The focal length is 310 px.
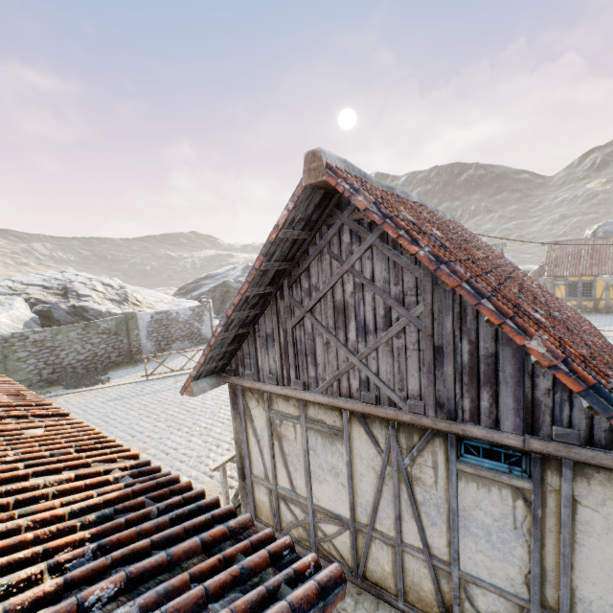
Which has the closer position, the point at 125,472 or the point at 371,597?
the point at 125,472

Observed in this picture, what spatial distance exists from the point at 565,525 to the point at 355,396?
7.84 feet

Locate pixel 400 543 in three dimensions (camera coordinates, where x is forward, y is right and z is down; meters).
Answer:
(4.18, 1.29, 3.23)

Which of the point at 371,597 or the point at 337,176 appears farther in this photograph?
the point at 371,597

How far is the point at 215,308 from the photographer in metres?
34.1

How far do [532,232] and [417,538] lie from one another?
3817 inches

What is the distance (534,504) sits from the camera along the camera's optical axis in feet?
10.5

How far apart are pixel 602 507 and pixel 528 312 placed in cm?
197

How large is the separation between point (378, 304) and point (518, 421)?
179 centimetres

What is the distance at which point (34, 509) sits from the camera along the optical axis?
2.07m

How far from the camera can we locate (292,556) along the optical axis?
6.40 ft

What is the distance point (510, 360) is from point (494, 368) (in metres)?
0.17

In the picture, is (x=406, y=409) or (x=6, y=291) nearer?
(x=406, y=409)

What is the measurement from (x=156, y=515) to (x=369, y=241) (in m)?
3.20

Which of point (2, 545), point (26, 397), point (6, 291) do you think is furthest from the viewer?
point (6, 291)

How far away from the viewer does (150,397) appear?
1330 cm

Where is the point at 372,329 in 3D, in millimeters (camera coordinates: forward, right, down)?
(3756, 804, 288)

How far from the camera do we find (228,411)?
1126 cm

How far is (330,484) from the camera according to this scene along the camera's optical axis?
15.7 feet

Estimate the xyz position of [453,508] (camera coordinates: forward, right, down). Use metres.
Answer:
(3.69, 1.77, 2.43)

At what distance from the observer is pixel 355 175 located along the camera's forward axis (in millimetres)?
3555

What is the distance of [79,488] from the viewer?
8.04 feet

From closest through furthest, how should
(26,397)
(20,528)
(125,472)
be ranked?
1. (20,528)
2. (125,472)
3. (26,397)
